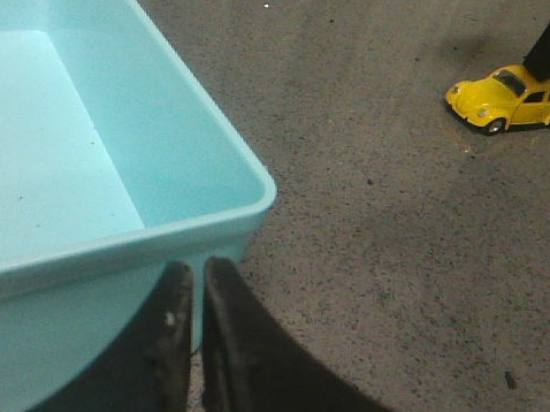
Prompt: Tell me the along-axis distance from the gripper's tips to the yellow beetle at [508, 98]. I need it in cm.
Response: 31.7

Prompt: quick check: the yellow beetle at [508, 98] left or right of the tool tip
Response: right

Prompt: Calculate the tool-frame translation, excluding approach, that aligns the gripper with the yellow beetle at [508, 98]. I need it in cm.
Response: right by 23.6, down by 3.0

